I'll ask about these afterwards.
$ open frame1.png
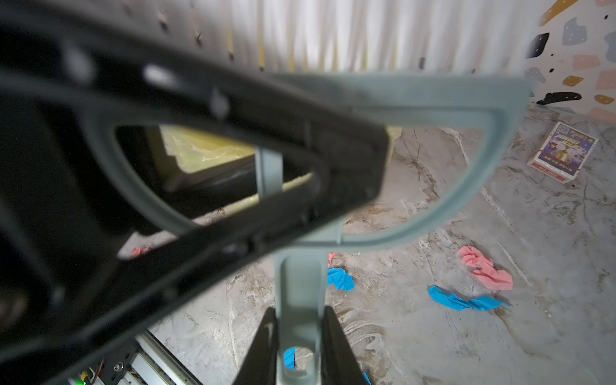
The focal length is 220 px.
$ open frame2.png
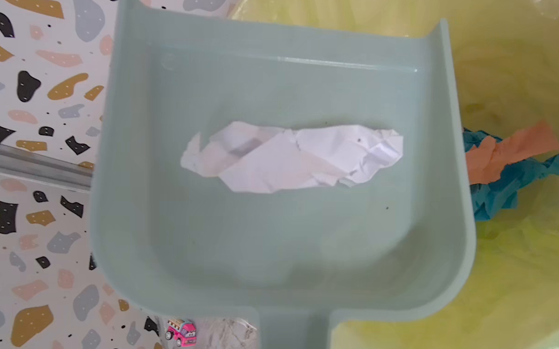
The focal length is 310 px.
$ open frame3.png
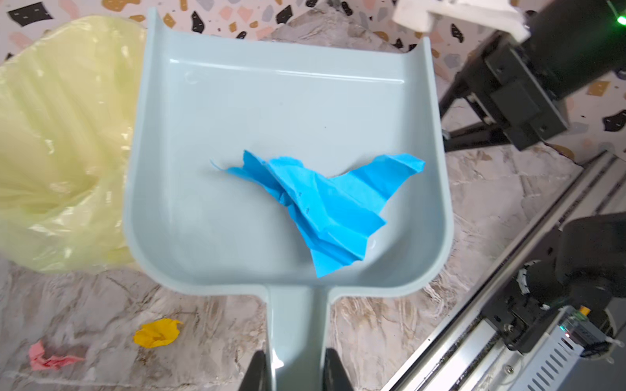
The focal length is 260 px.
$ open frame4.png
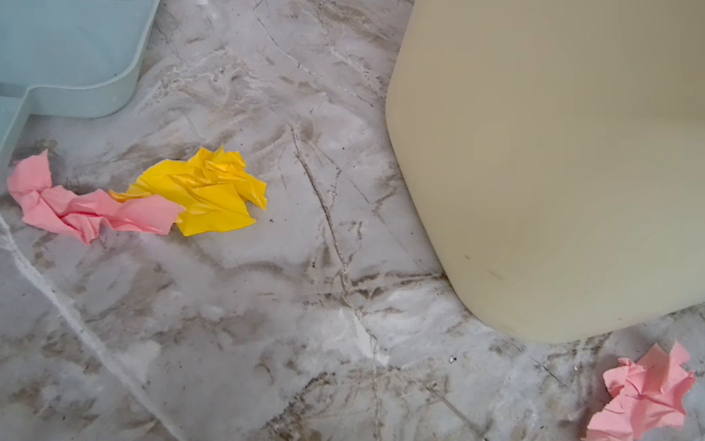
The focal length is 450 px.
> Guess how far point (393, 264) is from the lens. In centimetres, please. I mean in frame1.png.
About 39.3 cm
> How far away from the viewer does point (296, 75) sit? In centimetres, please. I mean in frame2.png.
About 14.1 cm
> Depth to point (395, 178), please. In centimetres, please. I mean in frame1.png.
About 44.3 cm
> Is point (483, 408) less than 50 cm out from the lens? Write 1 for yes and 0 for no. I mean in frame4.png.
1
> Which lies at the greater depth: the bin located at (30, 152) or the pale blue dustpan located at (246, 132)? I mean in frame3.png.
The bin
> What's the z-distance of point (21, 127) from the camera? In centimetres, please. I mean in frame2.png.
About 50.4 cm
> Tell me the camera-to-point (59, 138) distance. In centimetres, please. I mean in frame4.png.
About 24.5 cm
